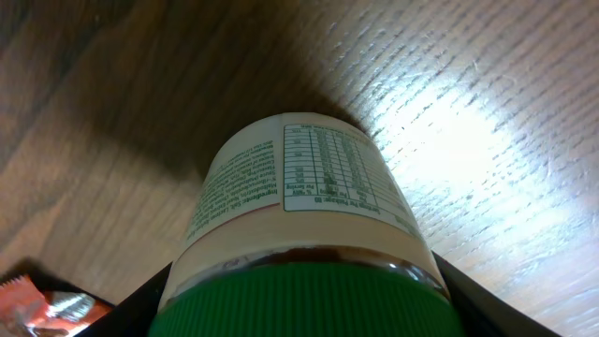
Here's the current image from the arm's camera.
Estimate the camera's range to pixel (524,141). That's 10.7 cm.
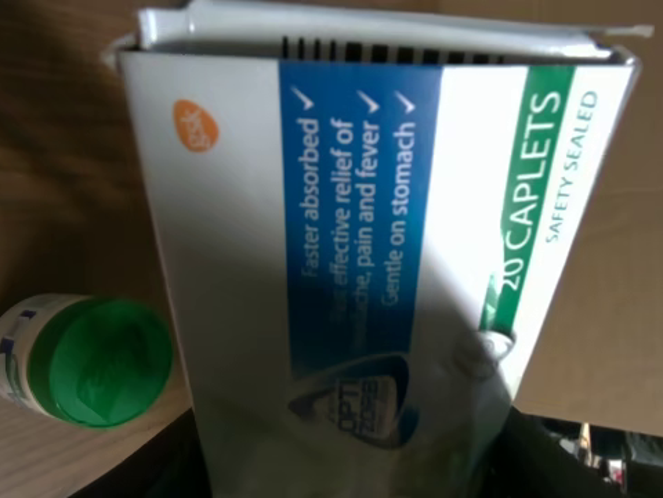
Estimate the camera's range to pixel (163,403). That's 35.5 cm.
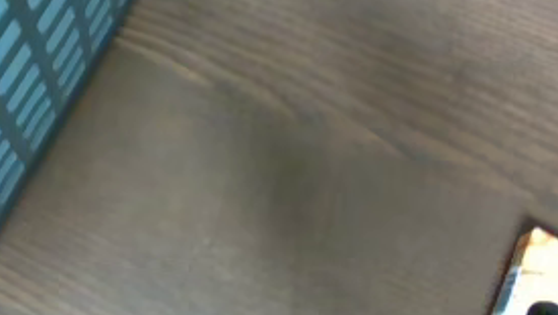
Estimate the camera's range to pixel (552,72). That's 47.0 cm.
